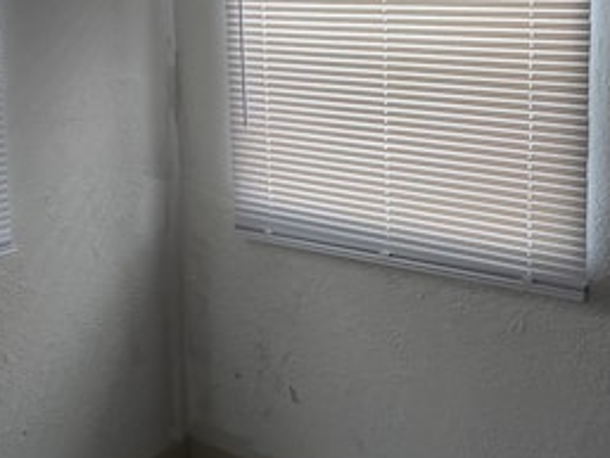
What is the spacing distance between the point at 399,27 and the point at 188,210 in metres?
0.91

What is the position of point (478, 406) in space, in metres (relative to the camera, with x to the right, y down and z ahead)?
(0.41, 0.42, 2.47)

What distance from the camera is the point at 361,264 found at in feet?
8.40

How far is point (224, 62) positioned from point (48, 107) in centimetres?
50

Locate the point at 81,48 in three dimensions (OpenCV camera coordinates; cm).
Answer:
(-59, -48, 251)

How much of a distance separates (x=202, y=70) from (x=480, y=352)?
3.47ft

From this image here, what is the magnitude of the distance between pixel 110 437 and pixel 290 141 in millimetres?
1008

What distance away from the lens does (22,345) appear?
2522 millimetres

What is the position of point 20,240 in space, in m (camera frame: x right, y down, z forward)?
(-0.72, 0.03, 2.45)

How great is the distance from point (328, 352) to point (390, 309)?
0.25 m

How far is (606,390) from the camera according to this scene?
228cm

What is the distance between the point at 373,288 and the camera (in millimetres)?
2559

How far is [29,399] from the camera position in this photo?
2.58 metres

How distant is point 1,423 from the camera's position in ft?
8.24

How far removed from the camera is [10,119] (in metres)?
2.37

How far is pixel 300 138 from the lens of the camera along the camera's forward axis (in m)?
2.57

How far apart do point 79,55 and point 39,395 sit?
900 millimetres

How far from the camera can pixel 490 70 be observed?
7.29 feet

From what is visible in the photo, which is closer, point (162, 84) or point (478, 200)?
point (478, 200)

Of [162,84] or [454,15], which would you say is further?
[162,84]

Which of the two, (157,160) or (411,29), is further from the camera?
(157,160)
